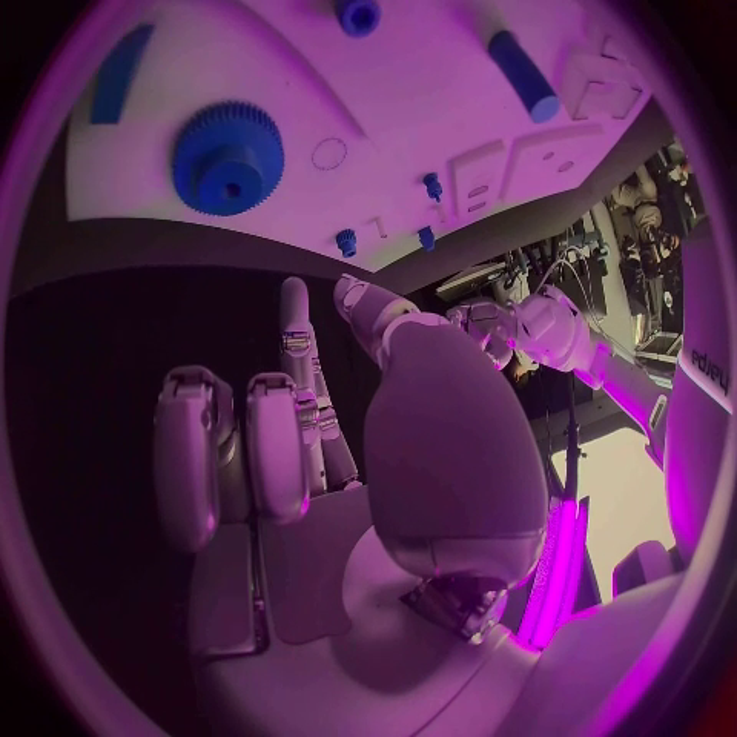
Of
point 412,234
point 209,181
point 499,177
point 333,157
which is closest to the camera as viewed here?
point 209,181

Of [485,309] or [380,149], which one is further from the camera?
[485,309]

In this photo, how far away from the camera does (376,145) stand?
0.11 m

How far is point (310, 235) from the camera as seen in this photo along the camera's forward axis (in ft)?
0.65

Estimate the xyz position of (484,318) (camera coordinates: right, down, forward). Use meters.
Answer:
(0.188, -0.061, 0.285)

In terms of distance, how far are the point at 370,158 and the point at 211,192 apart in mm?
110

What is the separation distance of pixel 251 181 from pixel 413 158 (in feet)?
0.41

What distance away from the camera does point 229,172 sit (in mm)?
71

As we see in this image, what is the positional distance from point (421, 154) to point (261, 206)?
131 mm

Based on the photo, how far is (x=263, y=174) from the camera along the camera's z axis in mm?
90

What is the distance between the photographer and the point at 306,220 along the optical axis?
172 millimetres

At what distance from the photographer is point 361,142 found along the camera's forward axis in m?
0.11

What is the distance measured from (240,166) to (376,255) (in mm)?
266

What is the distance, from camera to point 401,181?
16.0 cm

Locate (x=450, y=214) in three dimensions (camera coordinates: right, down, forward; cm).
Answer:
(12.0, -16.8, 23.9)

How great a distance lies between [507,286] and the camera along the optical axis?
136.3 cm

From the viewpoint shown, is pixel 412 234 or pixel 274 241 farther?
pixel 412 234

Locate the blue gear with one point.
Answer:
[226,157]
